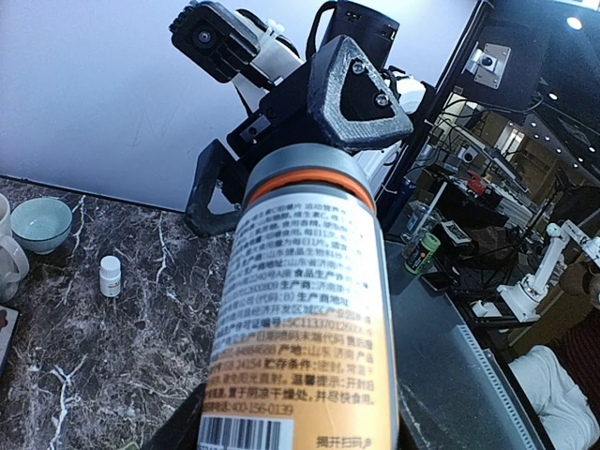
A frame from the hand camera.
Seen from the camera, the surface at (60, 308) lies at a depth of 0.364 meters.
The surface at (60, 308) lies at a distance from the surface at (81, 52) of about 0.474 meters.
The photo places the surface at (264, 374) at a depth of 0.062 meters.
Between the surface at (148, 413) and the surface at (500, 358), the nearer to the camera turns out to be the surface at (148, 413).
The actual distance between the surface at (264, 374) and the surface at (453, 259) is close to 3.196 meters.
